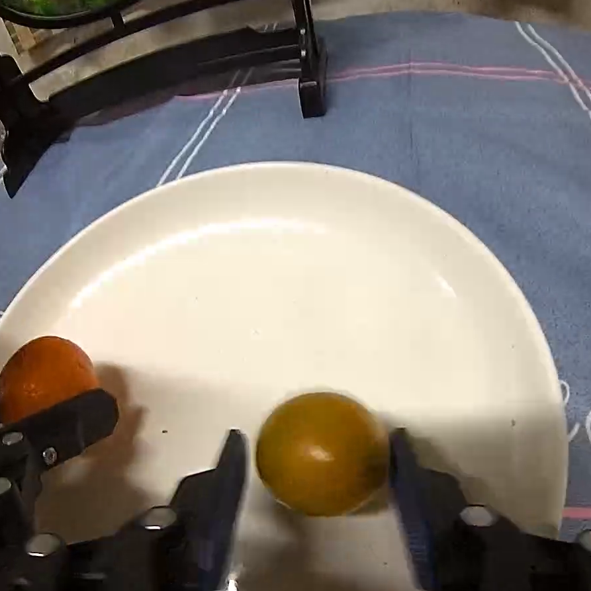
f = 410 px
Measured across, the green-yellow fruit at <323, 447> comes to 3.5 cm.
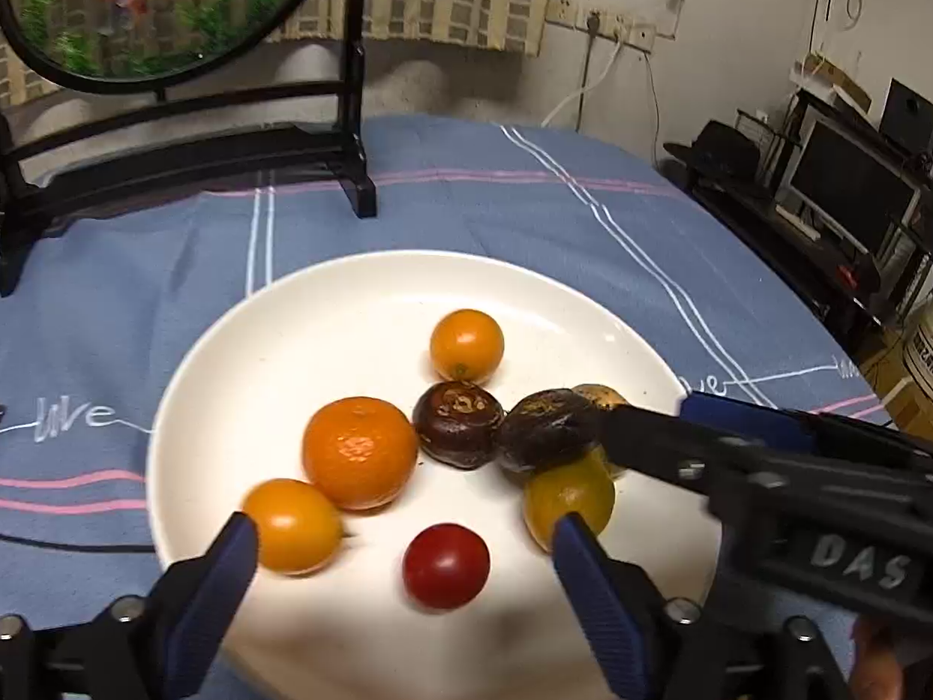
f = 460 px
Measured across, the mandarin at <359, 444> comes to 4.4 cm.
